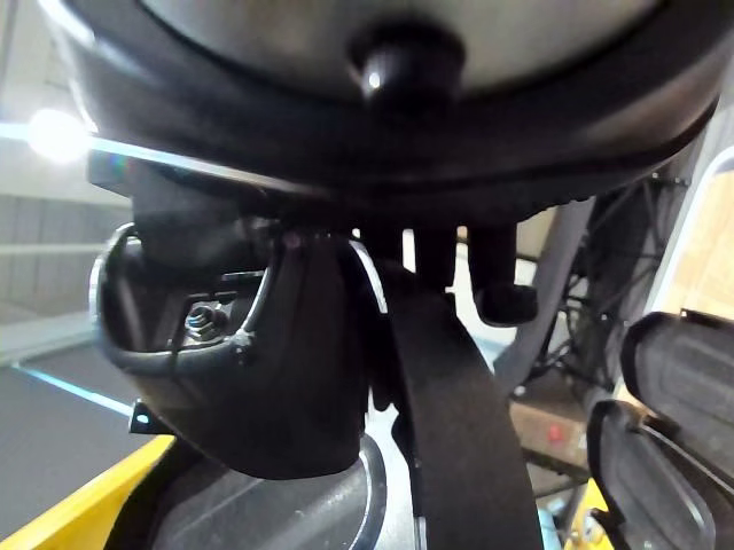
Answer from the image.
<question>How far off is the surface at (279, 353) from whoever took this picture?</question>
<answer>5.8cm</answer>
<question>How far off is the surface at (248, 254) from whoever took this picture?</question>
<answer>6.3cm</answer>
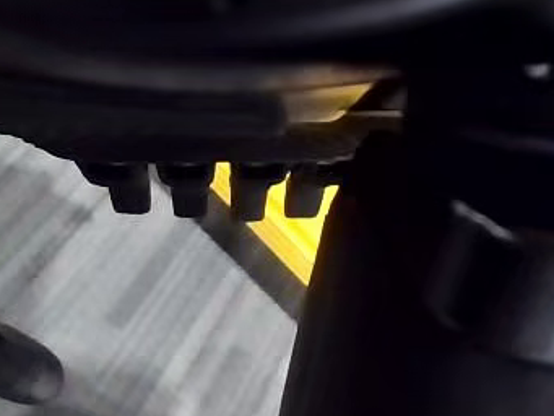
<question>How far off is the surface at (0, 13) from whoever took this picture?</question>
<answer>4.6cm</answer>
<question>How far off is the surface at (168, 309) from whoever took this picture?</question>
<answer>63.8cm</answer>
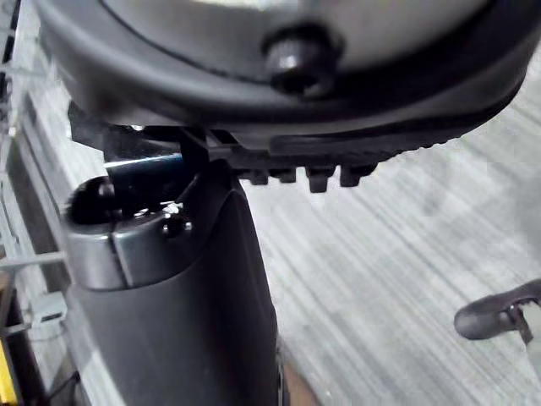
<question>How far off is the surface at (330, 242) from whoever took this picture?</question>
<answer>68.4cm</answer>
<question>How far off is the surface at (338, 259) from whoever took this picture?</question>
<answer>68.0cm</answer>
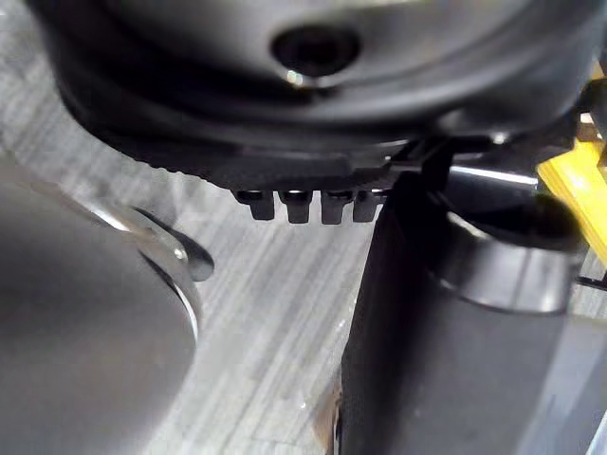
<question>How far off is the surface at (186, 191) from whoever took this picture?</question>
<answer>53.1cm</answer>
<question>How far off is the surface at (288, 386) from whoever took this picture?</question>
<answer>70.6cm</answer>
